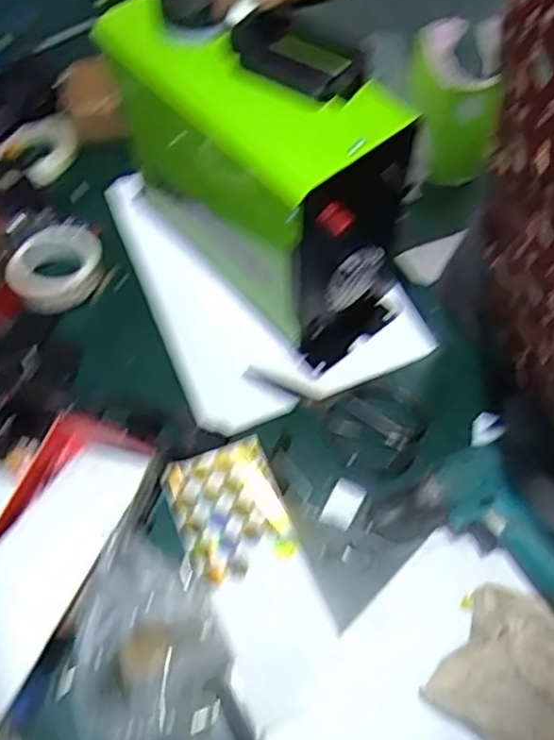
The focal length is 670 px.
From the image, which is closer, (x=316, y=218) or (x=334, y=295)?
(x=316, y=218)

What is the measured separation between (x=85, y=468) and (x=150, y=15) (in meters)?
0.46

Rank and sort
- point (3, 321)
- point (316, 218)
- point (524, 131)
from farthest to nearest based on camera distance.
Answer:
1. point (3, 321)
2. point (316, 218)
3. point (524, 131)

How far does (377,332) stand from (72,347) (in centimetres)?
35.2

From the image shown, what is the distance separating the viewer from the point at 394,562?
640 mm

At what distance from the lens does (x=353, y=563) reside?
63.8 centimetres

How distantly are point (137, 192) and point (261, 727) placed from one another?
656 millimetres

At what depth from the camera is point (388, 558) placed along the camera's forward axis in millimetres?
641

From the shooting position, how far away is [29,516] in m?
0.62

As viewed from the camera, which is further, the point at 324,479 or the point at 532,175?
the point at 324,479

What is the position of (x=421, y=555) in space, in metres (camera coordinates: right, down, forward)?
(0.138, 0.178, 0.644)

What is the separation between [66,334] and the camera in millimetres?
775

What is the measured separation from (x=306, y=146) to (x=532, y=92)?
31.0cm

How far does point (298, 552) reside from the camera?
64.5 cm

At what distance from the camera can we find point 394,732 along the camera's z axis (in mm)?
578

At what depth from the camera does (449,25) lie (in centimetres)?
164.6

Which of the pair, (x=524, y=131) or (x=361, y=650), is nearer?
(x=524, y=131)

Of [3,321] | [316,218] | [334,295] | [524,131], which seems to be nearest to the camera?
[524,131]

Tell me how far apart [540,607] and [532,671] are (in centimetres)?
5.9

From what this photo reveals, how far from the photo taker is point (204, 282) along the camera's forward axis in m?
0.83

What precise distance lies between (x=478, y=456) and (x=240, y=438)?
237 millimetres

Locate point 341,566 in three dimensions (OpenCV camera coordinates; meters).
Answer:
(0.061, 0.188, 0.637)

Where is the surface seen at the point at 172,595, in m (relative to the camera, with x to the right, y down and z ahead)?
(-0.083, 0.178, 0.524)
